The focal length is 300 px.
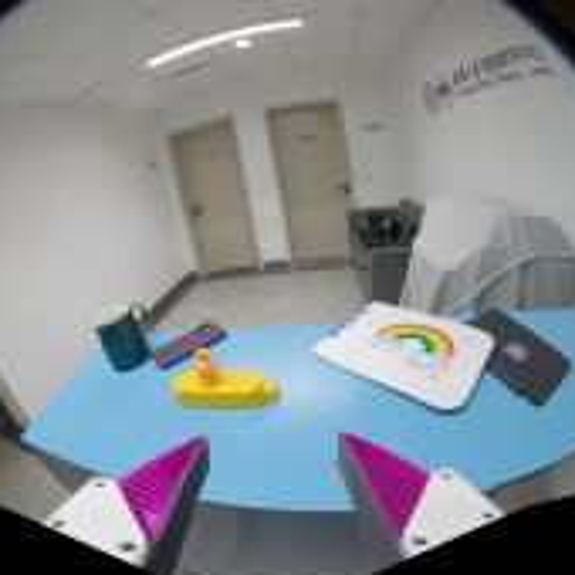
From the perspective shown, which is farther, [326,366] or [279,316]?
[279,316]

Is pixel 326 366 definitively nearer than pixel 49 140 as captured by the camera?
Yes

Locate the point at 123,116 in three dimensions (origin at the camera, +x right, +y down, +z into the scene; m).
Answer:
(-1.798, -2.054, 2.573)

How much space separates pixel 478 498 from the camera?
0.213 feet

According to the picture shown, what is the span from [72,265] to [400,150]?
3613 millimetres

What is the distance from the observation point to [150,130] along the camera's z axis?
317.3 centimetres

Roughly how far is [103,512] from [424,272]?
1.046m

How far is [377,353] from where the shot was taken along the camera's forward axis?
0.486m

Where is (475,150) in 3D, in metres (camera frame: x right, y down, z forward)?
(1.250, -0.948, 1.484)

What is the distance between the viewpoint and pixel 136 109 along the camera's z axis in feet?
9.249

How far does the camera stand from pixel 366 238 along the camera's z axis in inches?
111.18

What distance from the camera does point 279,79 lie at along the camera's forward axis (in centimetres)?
298.2

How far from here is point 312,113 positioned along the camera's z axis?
10.551 ft

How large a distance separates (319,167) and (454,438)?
11.823ft

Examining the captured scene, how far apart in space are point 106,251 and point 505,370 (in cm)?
288.7

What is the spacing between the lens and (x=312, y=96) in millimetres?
3034

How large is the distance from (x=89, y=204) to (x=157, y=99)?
1.671 m

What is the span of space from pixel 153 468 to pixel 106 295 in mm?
2712

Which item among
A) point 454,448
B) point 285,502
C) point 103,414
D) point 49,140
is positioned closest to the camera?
point 285,502

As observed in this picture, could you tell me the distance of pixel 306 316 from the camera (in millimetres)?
2636

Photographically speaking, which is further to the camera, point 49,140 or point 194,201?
point 194,201

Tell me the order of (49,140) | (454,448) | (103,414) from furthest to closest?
(49,140) → (103,414) → (454,448)

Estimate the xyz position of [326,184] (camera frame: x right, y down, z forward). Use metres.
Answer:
(0.499, -1.304, 3.550)
